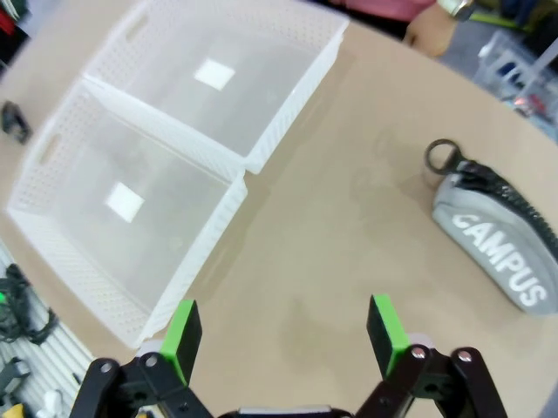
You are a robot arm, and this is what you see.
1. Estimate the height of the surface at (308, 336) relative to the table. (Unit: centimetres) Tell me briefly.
It's 0.0 cm up.
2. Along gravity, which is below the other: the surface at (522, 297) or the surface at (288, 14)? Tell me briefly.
The surface at (522, 297) is lower.
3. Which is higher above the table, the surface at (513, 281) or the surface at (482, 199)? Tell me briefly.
It's the surface at (482, 199).
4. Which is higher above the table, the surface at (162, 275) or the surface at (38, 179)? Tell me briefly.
It's the surface at (38, 179).
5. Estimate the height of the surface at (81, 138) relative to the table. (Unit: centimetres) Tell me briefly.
It's 1.6 cm up.
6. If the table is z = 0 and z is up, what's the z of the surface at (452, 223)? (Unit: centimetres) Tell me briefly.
It's 2.1 cm up.
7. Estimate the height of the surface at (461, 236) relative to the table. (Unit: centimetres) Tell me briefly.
Its height is 1.7 cm.
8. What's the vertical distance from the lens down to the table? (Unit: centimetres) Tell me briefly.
The camera is at 34.9 cm.
